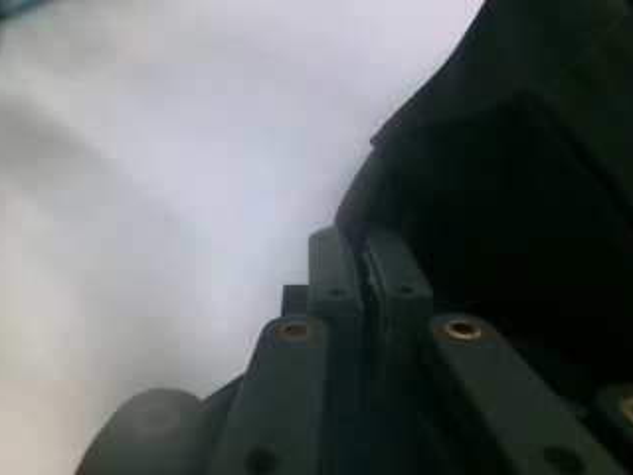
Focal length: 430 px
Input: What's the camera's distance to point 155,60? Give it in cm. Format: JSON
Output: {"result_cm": 19.0}
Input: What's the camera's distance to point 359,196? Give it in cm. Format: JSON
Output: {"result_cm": 12.5}
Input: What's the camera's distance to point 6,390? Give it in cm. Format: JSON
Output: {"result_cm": 11.9}
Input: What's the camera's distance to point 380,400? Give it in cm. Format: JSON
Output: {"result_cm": 8.2}
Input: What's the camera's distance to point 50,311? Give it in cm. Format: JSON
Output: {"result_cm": 13.0}
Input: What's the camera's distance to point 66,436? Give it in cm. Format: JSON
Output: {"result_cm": 11.1}
